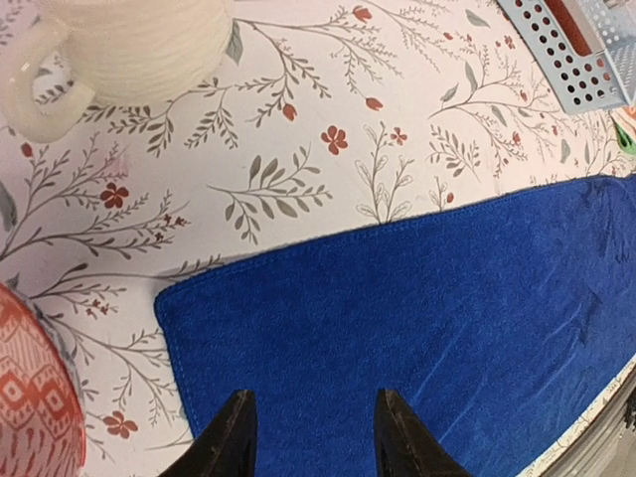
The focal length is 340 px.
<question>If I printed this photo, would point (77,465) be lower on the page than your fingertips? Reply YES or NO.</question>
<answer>YES</answer>
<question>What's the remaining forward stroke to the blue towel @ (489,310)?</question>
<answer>0.118 m</answer>
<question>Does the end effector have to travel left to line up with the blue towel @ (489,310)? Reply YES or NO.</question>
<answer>NO</answer>
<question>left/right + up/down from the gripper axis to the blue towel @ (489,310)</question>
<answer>0.130 m right, 0.063 m down</answer>
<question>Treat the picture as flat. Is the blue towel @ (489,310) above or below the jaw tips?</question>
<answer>above</answer>
